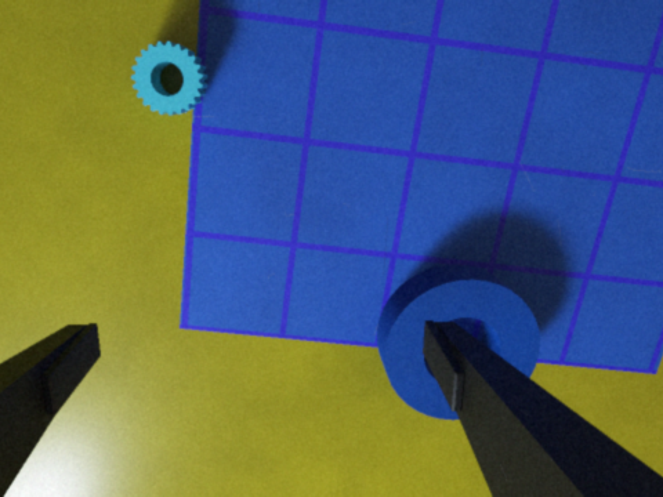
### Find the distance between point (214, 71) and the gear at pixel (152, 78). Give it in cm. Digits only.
2.4

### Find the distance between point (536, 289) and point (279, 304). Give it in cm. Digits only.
11.2

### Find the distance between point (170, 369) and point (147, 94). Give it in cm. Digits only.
12.0

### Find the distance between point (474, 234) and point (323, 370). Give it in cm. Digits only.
9.0

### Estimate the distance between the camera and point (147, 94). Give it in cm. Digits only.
18.3

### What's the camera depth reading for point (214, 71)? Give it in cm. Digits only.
19.7

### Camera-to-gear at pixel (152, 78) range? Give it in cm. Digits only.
18.4

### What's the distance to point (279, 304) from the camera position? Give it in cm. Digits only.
22.7

